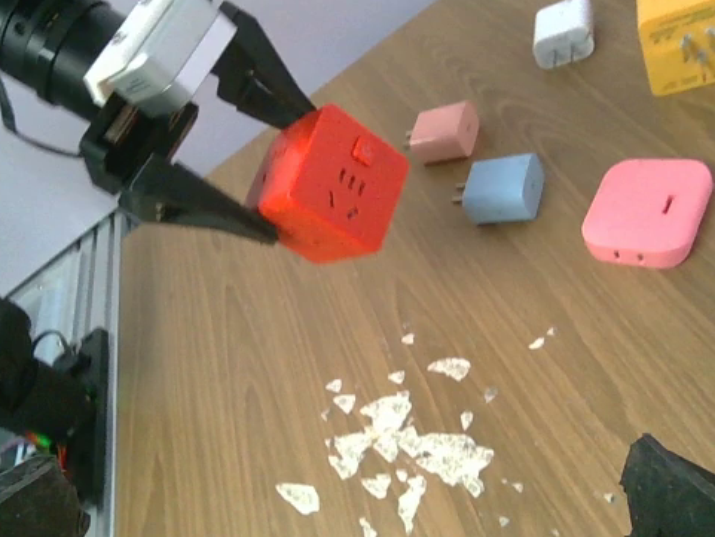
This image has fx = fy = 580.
Q: If the wrist camera were aimed at the small blue block at pixel column 503, row 186, which way should it pan to aim at the red block at pixel column 327, row 186, right or left?
A: left
Q: On the horizontal interval spanning the centers of the small blue block at pixel column 503, row 186 and the red block at pixel column 327, row 186, which end, left or right, is the small blue block at pixel column 503, row 186 at?
A: right
